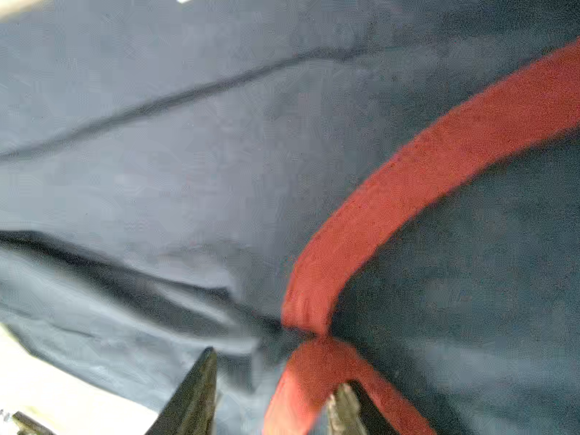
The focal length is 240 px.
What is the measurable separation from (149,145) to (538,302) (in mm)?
150

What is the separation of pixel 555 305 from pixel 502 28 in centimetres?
7.8

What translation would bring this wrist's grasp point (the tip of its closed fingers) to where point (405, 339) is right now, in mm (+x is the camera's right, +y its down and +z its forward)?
(53, -4, 7)

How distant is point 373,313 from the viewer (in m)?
0.102

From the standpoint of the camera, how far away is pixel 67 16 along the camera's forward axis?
3.69 inches

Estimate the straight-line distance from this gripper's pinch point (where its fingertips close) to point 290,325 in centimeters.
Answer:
1.9

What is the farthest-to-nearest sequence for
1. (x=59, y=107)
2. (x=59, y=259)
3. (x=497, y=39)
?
(x=59, y=259) → (x=59, y=107) → (x=497, y=39)

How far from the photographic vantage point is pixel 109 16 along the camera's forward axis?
8.9cm

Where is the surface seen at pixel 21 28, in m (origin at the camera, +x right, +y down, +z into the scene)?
(-0.119, -0.079, 0.101)

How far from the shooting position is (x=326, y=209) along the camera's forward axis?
0.309 feet

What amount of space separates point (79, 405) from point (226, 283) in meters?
0.343

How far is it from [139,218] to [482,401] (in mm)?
161

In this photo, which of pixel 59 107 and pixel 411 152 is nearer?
pixel 411 152

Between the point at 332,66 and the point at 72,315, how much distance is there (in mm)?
206

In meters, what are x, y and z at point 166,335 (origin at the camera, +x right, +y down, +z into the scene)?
(-0.071, 0.063, 0.135)

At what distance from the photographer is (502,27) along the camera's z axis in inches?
2.52

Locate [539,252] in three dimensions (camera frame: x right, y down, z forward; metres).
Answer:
(0.076, 0.010, 0.079)

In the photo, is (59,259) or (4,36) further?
(59,259)

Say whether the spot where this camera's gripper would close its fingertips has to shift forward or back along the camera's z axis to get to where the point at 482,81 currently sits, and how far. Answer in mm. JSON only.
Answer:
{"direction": "back", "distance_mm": 25}

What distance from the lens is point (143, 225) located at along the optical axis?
0.114 metres

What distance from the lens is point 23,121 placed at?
115 mm

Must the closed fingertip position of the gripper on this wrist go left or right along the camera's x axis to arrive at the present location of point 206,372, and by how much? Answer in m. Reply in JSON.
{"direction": "left", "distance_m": 0.020}

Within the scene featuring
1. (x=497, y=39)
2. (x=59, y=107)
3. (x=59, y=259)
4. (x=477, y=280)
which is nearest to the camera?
(x=497, y=39)

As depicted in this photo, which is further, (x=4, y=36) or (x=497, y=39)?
(x=4, y=36)

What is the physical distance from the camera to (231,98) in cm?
8.7

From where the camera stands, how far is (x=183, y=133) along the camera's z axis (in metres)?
0.094

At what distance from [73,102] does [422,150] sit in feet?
0.471
